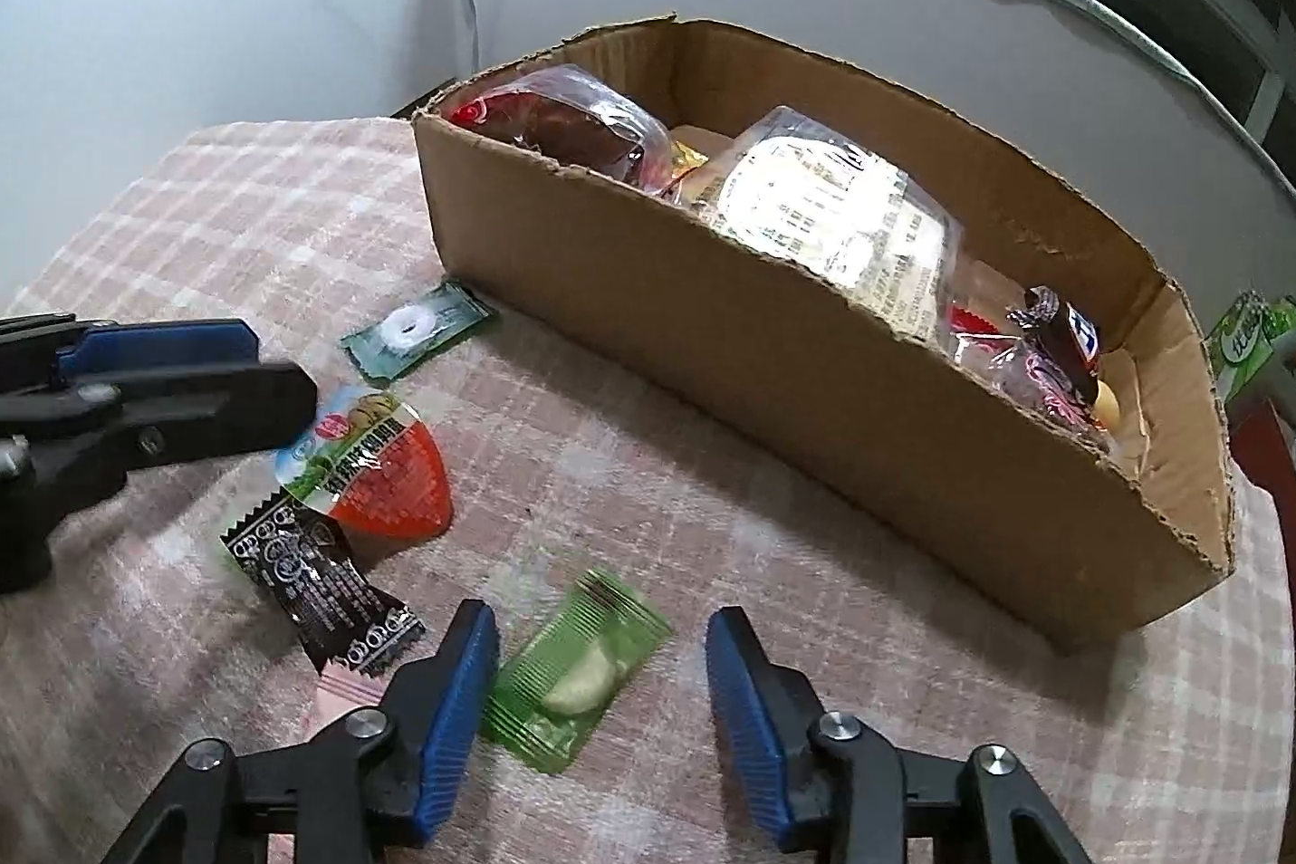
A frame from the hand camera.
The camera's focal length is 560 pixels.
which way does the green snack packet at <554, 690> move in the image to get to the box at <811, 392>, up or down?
up

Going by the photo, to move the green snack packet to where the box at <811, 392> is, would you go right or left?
right

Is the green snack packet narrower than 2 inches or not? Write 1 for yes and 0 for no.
1

